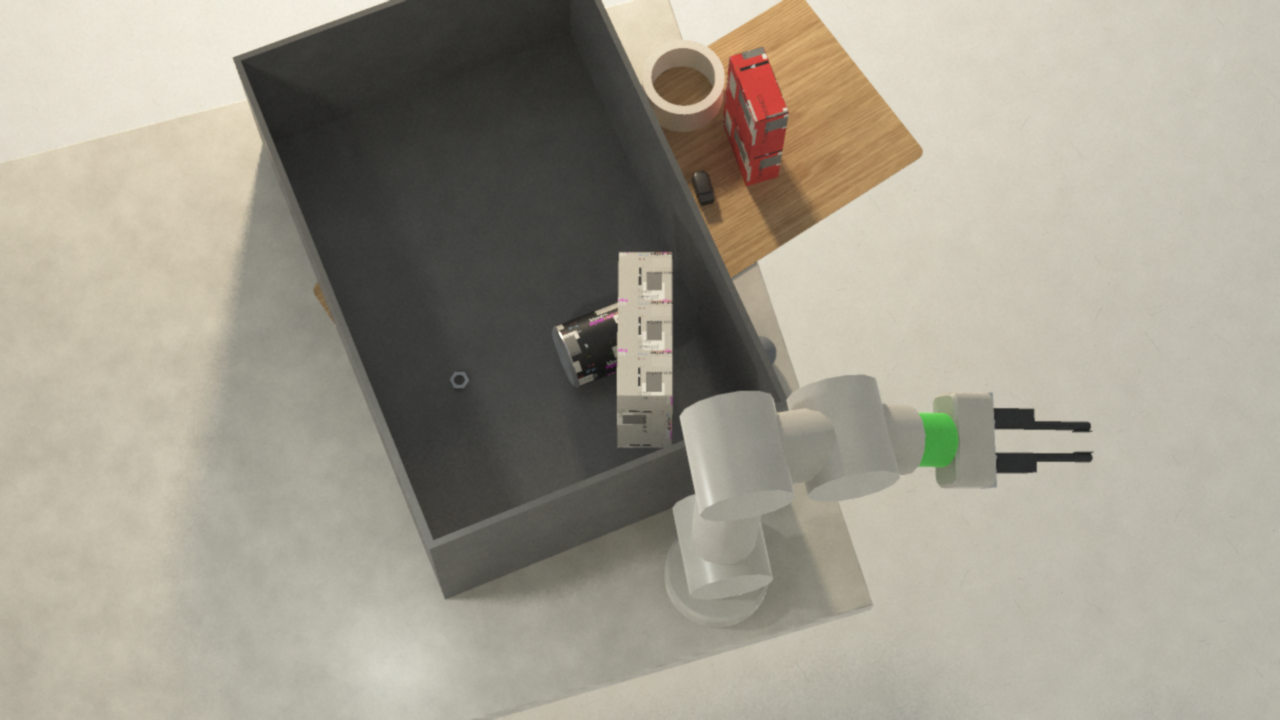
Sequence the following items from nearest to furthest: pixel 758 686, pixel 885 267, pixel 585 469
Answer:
pixel 585 469 → pixel 758 686 → pixel 885 267

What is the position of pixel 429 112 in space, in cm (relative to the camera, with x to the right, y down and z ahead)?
(-25.1, -29.5, 263.1)

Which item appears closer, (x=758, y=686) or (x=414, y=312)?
(x=414, y=312)

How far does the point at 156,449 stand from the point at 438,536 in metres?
0.34

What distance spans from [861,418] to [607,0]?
1.53 m

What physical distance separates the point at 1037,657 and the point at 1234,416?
0.47 m

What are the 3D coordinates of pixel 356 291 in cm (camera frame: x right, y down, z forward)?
(-32.8, -7.9, 255.4)

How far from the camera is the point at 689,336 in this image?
254.0cm

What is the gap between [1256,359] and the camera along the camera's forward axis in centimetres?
323.3

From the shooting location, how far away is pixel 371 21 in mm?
2448

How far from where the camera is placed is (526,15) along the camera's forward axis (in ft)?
8.47

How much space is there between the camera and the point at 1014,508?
3154mm

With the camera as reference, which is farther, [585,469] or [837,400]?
[585,469]

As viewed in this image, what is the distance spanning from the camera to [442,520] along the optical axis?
246.4cm

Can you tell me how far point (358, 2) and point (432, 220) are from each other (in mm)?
936

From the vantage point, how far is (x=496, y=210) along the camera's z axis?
2.59m

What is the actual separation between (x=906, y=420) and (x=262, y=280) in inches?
33.76

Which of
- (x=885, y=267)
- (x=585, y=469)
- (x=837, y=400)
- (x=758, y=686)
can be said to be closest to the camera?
(x=837, y=400)

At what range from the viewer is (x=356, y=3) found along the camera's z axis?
11.196 feet

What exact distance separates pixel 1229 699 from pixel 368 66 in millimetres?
1487

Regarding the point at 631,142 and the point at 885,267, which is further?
the point at 885,267

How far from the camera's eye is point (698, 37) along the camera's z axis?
3399mm

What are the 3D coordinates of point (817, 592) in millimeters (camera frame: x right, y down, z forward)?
(197, 258, 2444)
